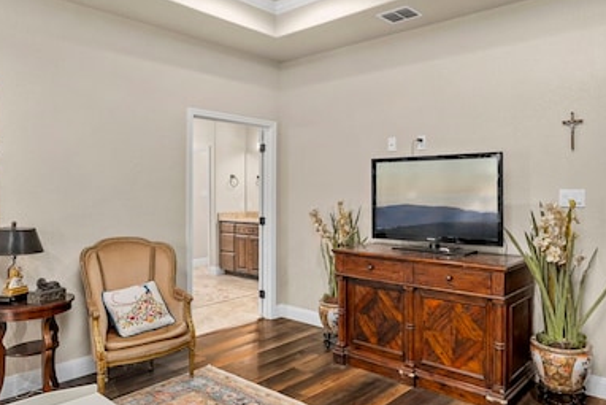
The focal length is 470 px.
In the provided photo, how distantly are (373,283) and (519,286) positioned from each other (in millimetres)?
1035

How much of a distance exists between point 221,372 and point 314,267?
1487 mm

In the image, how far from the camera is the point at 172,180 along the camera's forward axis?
4.23m

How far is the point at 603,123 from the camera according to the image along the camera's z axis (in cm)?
286

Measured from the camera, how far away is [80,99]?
3680 mm

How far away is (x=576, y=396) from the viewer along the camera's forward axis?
9.28 ft

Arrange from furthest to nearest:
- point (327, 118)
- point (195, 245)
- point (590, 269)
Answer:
1. point (195, 245)
2. point (327, 118)
3. point (590, 269)

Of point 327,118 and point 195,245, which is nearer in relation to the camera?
point 327,118

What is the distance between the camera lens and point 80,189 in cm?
370

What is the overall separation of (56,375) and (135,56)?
2438 millimetres

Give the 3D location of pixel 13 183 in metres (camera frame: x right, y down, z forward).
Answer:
(-1.91, -0.14, 3.40)

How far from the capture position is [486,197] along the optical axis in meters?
3.19

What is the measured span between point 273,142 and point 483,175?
8.04 ft

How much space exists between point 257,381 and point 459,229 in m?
1.80

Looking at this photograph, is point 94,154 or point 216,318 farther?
point 216,318

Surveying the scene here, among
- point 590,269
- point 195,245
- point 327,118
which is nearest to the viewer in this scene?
point 590,269

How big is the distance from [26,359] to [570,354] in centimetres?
356

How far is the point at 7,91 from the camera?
336 cm

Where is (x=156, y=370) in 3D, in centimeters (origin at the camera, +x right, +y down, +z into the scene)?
(-107, 125, 373)

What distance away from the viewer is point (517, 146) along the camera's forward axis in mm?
3276

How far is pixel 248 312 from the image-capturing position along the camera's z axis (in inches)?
209

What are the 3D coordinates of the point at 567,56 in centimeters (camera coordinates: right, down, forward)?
(183, -101, 301)

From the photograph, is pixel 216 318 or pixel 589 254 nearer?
pixel 589 254
